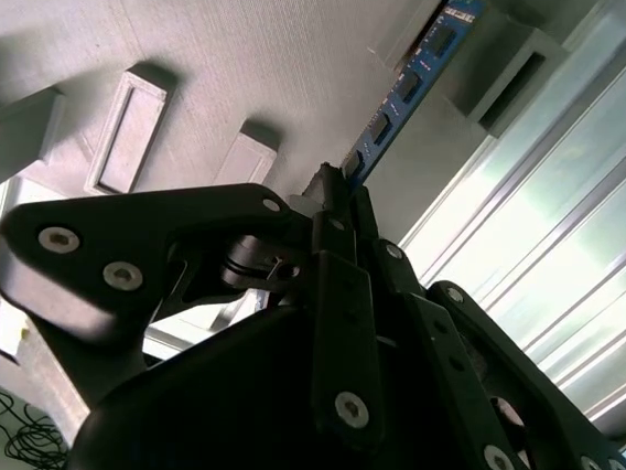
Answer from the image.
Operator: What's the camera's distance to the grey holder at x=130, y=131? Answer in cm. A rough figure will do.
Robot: The depth is 17 centimetres.
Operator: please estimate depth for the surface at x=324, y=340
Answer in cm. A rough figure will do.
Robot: It's 8 centimetres away.
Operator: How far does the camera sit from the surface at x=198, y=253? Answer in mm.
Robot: That's 99 millimetres.
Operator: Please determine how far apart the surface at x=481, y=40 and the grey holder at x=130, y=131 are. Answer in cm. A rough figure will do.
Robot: Somewhere around 14 centimetres.
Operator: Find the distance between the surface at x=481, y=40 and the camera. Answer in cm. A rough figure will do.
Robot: Estimated at 16 centimetres.
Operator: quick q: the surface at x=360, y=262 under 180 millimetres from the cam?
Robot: yes
